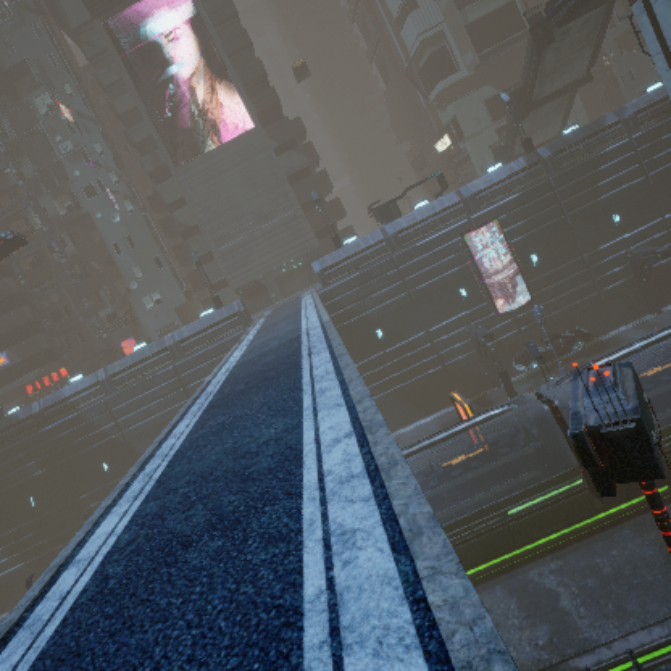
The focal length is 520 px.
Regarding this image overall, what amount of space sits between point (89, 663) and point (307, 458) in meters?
3.04

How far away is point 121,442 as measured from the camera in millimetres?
38057

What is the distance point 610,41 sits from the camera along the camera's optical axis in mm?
60650

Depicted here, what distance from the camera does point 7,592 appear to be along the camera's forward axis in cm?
3927

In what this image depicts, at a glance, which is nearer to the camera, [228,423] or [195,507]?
[195,507]

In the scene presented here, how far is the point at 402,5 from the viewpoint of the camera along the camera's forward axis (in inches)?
2166

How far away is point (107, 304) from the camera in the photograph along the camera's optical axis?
1980 inches

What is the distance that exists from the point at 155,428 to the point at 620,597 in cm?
3042

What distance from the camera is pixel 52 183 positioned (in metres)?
47.1

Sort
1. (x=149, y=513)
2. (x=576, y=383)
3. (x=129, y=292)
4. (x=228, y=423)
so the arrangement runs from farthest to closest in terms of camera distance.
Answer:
(x=129, y=292) → (x=576, y=383) → (x=228, y=423) → (x=149, y=513)

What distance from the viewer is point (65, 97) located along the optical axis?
46001 mm

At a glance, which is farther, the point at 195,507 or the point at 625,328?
the point at 625,328

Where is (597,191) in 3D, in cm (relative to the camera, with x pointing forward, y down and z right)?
(3800, -1009, 1798)

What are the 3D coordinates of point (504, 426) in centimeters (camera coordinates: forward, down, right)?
(3280, 553, 1004)

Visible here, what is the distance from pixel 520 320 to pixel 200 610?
37.7m

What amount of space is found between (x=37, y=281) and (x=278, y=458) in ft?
167

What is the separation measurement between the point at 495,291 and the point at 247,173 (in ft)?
79.5

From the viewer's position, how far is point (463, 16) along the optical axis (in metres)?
51.9

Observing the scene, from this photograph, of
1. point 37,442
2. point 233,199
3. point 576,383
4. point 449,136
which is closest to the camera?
point 576,383

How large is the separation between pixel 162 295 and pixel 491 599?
3883 cm

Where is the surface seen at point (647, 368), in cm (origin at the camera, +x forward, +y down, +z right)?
(2377, 140, 1322)

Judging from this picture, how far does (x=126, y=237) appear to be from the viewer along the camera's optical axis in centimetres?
4830

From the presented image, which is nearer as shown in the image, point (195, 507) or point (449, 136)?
point (195, 507)
